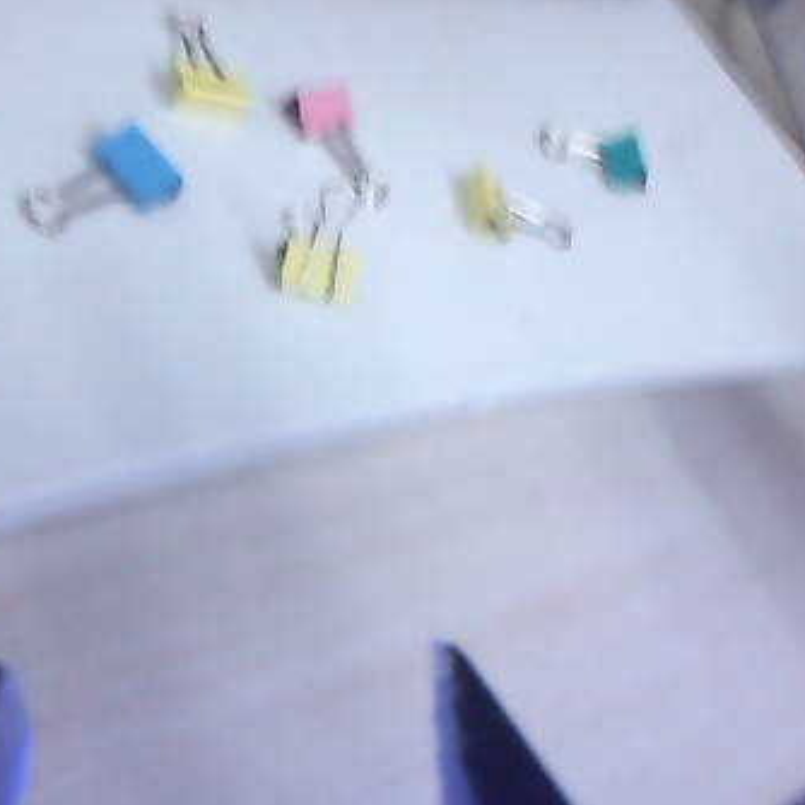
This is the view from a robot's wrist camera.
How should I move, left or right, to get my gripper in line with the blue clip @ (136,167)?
Left.

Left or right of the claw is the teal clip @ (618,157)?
Right.

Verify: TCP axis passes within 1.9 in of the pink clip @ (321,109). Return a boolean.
False

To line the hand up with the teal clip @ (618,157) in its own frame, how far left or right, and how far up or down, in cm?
12.7 cm to the right and 11.2 cm down.

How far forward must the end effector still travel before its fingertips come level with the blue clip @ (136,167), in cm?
23.0 cm.

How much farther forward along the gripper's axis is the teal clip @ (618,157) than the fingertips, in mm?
362 mm.

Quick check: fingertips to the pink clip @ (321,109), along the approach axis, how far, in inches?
11.7 in.

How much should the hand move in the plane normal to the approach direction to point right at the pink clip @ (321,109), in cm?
0.2 cm to the right and 6.5 cm down.

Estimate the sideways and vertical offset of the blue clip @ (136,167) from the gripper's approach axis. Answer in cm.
5.2 cm to the left and 5.6 cm down.

